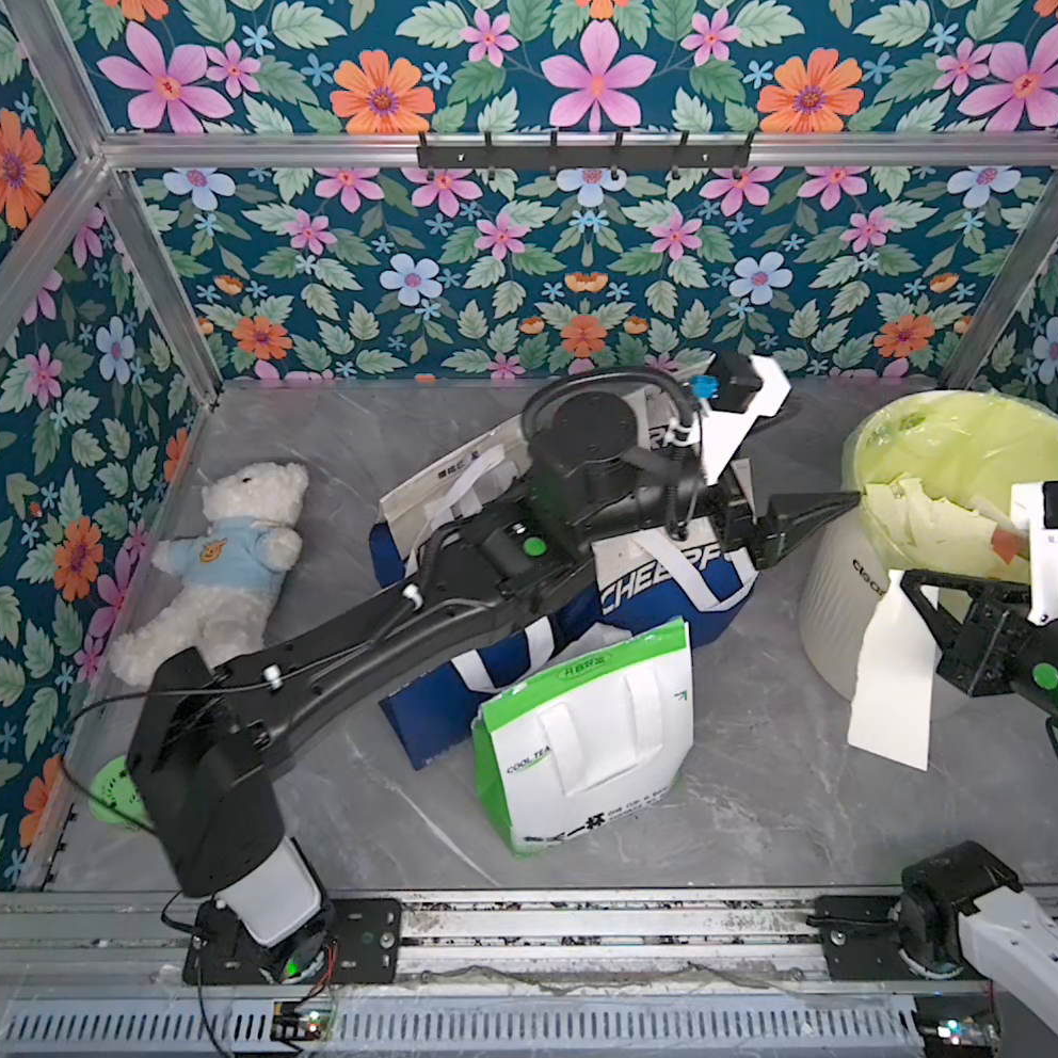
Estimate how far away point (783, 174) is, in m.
0.998
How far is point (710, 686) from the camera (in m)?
0.929
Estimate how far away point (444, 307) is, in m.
1.158
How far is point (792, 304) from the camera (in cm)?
115.9
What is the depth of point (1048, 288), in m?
1.057
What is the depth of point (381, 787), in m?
0.852
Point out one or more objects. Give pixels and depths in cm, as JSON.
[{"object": "green white takeout bag", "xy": [610, 739], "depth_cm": 73.8}]
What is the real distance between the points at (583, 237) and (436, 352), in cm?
30.2
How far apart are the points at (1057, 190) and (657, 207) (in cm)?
49.8
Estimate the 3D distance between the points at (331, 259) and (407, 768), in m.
0.678
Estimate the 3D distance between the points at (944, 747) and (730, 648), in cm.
25.1
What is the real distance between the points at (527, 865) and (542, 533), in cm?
44.2
